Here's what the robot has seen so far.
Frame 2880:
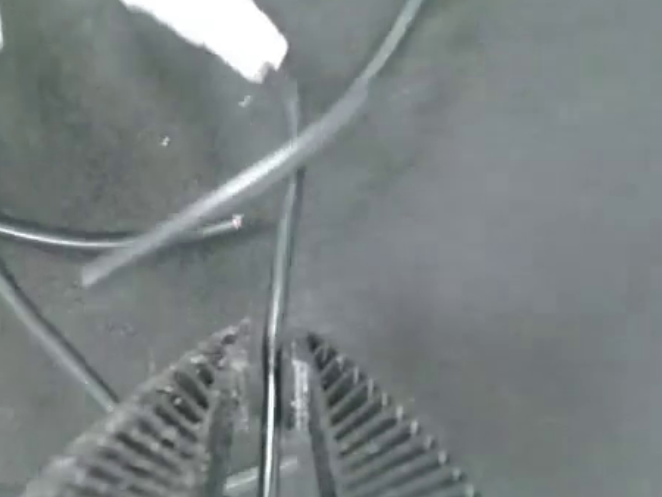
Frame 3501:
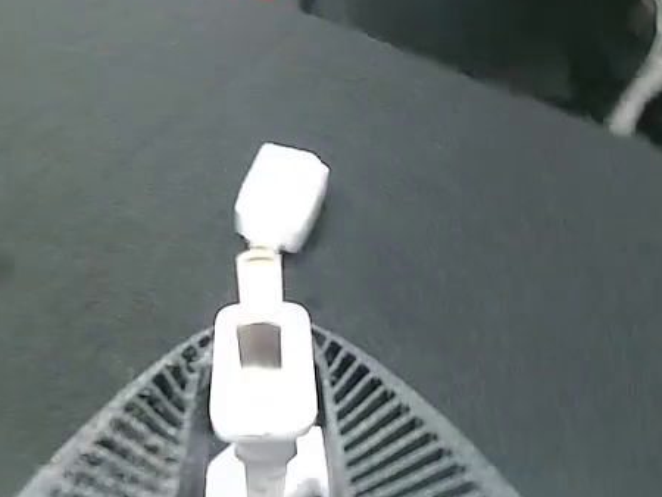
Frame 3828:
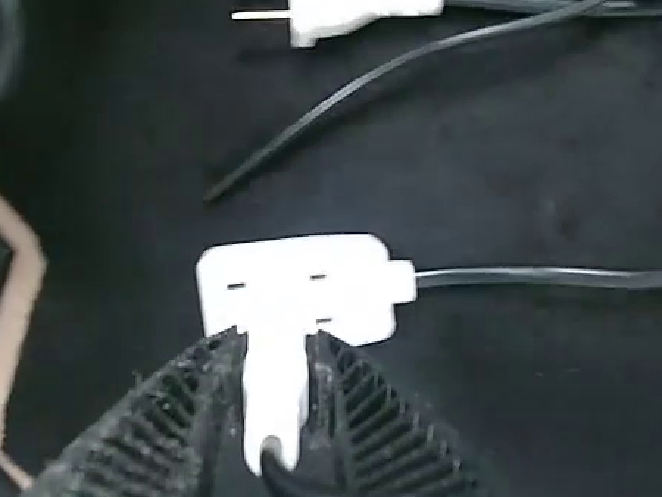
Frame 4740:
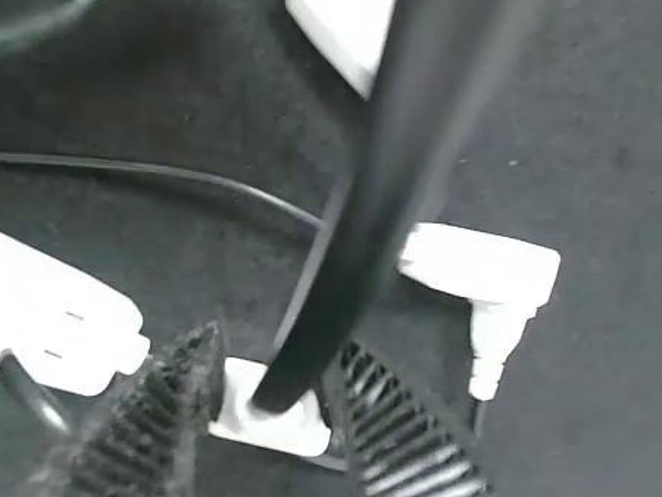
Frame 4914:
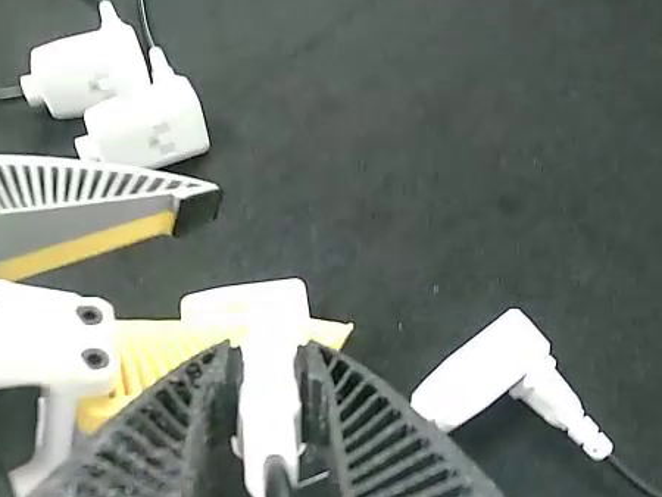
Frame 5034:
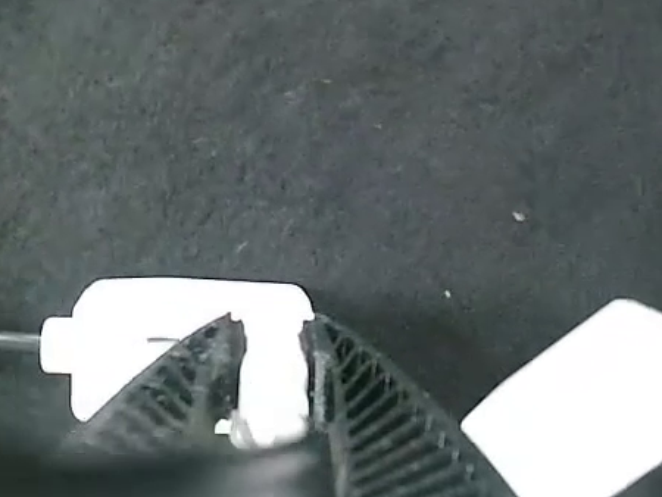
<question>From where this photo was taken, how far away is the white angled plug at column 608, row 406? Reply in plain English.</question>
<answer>Estimated at 4.7 inches.</answer>
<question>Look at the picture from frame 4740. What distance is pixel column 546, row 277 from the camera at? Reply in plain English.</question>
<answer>9.5 inches.</answer>
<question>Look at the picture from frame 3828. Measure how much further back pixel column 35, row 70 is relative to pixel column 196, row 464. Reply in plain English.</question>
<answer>My estimate is 3.7 inches.</answer>
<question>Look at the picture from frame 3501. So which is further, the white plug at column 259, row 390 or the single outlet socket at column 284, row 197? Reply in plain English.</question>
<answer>The single outlet socket, it's more distant.</answer>
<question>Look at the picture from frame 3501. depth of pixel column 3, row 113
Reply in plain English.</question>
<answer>Close to 14.5 inches.</answer>
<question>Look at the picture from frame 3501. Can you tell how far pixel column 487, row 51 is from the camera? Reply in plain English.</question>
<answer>Its depth is about 26.8 inches.</answer>
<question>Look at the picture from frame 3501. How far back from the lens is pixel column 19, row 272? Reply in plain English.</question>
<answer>Estimated at 11.8 inches.</answer>
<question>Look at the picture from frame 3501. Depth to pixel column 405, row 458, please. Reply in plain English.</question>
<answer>The camera is 3.7 inches from pixel column 405, row 458.</answer>
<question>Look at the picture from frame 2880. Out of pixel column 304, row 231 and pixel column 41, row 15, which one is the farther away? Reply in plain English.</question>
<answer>Pixel column 304, row 231 sits farther back.</answer>
